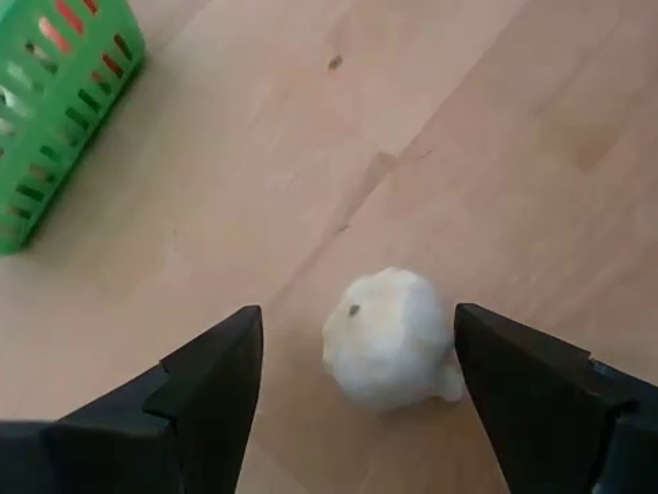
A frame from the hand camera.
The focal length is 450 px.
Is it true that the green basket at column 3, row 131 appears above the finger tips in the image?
Yes.
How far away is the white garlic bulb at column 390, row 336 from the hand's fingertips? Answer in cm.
About 1.2 centimeters straight-line.
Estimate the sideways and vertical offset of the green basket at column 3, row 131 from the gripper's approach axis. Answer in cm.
It's 9.6 centimeters left and 4.5 centimeters up in the gripper's frame.
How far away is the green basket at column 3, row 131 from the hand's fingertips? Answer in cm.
About 11.0 centimeters straight-line.
